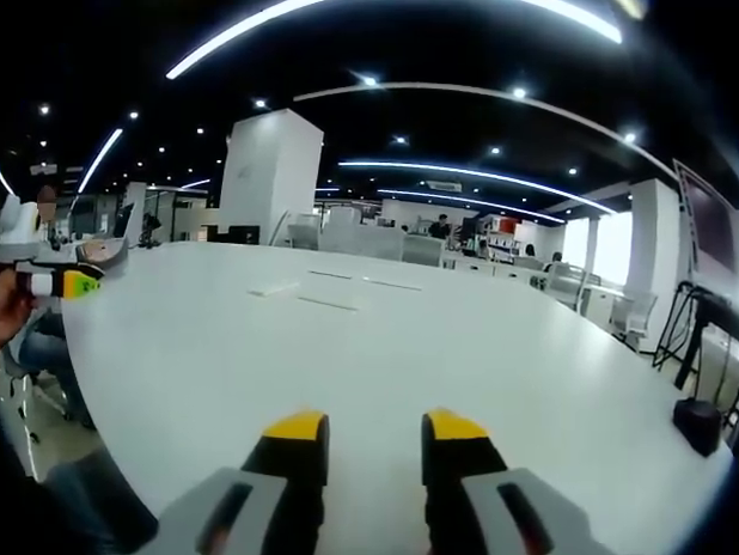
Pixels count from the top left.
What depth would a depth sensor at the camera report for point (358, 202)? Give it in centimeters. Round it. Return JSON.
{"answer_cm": 571}

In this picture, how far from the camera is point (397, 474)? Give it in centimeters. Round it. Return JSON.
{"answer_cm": 10}

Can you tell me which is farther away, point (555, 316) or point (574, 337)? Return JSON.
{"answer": "point (555, 316)"}

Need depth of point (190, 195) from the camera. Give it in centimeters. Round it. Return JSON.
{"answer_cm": 608}

